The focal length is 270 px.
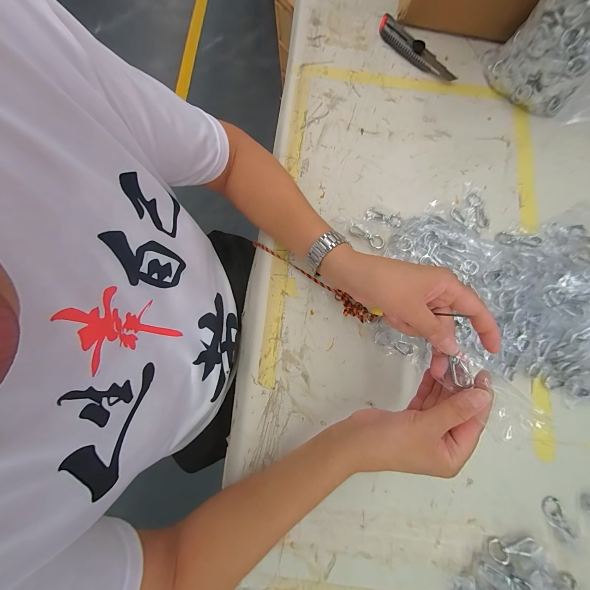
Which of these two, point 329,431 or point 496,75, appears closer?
point 329,431

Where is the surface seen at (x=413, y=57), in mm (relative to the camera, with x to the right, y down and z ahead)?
(208, -416, 468)

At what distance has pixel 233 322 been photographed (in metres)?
0.380

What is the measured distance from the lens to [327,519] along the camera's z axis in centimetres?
34.2

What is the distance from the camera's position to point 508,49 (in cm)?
42.9

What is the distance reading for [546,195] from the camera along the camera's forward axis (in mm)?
460

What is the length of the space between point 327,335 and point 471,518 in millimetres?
294

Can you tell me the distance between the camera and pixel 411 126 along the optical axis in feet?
1.474

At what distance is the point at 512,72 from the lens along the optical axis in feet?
1.410

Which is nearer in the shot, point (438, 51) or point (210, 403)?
point (210, 403)

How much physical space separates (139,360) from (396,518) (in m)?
0.369

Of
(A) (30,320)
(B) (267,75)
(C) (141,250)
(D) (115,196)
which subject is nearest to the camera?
(A) (30,320)

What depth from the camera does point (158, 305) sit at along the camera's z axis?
25.7 cm

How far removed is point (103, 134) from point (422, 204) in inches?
16.07

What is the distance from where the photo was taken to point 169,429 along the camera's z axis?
285 mm

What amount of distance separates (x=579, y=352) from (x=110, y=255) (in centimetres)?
55.3

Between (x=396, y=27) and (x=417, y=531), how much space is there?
79.5cm

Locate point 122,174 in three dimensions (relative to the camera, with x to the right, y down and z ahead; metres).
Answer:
(-0.136, -0.095, 0.211)

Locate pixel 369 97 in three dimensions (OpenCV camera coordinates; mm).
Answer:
(129, -341, 461)

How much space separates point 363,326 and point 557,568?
0.375 meters

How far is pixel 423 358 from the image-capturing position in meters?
0.375

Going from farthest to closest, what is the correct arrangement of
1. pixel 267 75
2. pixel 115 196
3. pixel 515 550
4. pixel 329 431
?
pixel 267 75 → pixel 515 550 → pixel 329 431 → pixel 115 196

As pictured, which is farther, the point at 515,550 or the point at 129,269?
the point at 515,550
